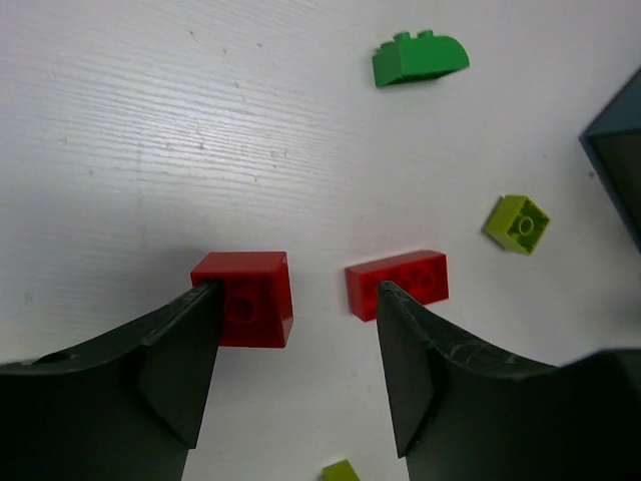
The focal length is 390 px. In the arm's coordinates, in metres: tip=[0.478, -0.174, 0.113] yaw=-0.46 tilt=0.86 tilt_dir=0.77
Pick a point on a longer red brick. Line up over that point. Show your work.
Longer red brick: pixel (423, 278)
Going straight down, the gripper lands at: (291, 284)
Gap right in the picture ≈ 0.109 m
Gap up in the picture ≈ -0.015 m
Picture right, in the arm's axes = (cos(yaw), sin(yaw)) = (cos(-0.46), sin(-0.46)) = (0.896, -0.444)
Picture up, in the arm's axes = (-sin(yaw), cos(yaw)) = (0.444, 0.896)
Move = gap right · picture right + gap up · picture up = 0.109 · (0.896, -0.444) + (-0.015) · (0.444, 0.896) = (0.091, -0.062) m
Goal = tip + move = (0.478, -0.174) + (0.091, -0.062) = (0.569, -0.236) m
Length of the move = √(0.091² + (-0.062)²) = 0.110 m
Lined up before moving (within 0.02 m)? 0.110 ≥ 0.02, so no
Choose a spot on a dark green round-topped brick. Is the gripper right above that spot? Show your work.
Dark green round-topped brick: pixel (420, 58)
Going straight down, the gripper lands at: (291, 284)
Gap right in the picture ≈ 0.092 m
Gap up in the picture ≈ 0.116 m
Picture right, in the arm's axes = (cos(yaw), sin(yaw)) = (cos(-0.46), sin(-0.46)) = (0.896, -0.444)
Picture up, in the arm's axes = (-sin(yaw), cos(yaw)) = (0.444, 0.896)
Move = gap right · picture right + gap up · picture up = 0.092 · (0.896, -0.444) + 0.116 · (0.444, 0.896) = (0.134, 0.063) m
Goal = tip + move = (0.478, -0.174) + (0.134, 0.063) = (0.612, -0.111) m
Length of the move = √(0.134² + 0.063²) = 0.148 m
Lined up (within 0.02 m)? 0.148 ≥ 0.02, so no
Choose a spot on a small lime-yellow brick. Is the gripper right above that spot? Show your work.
Small lime-yellow brick: pixel (517, 221)
Going straight down, the gripper lands at: (291, 284)
Gap right in the picture ≈ 0.186 m
Gap up in the picture ≈ 0.021 m
Picture right, in the arm's axes = (cos(yaw), sin(yaw)) = (cos(-0.46), sin(-0.46)) = (0.896, -0.444)
Picture up, in the arm's axes = (-sin(yaw), cos(yaw)) = (0.444, 0.896)
Move = gap right · picture right + gap up · picture up = 0.186 · (0.896, -0.444) + 0.021 · (0.444, 0.896) = (0.176, -0.064) m
Goal = tip + move = (0.478, -0.174) + (0.176, -0.064) = (0.654, -0.238) m
Length of the move = √(0.176² + (-0.064)²) = 0.187 m
Lined up (within 0.02 m)? 0.187 ≥ 0.02, so no
